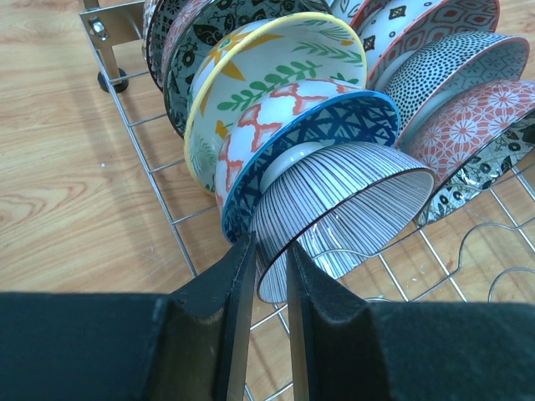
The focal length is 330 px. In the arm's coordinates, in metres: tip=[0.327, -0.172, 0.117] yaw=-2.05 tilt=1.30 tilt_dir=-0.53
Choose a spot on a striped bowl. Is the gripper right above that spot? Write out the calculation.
Striped bowl: at (349, 195)
Where the gripper would land: (270, 244)
Gap right in the image ≈ 0.024 m
Gap up in the image ≈ 0.012 m
Image right, in the arm's axes = (cos(yaw), sin(yaw)) = (cos(-2.05), sin(-2.05)) = (-0.461, -0.887)
Image up, in the arm's axes = (-sin(yaw), cos(yaw)) = (0.887, -0.461)
Move = gap right × image right + gap up × image up = 0.024 × (-0.461, -0.887) + 0.012 × (0.887, -0.461) = (0.000, -0.027) m
Goal = tip + move = (0.327, -0.172) + (0.000, -0.027) = (0.327, -0.199) m
Distance to move = √(0.000² + (-0.027)²) = 0.027 m
Lined up (within 0.02 m)? 0.027 ≥ 0.02, so no
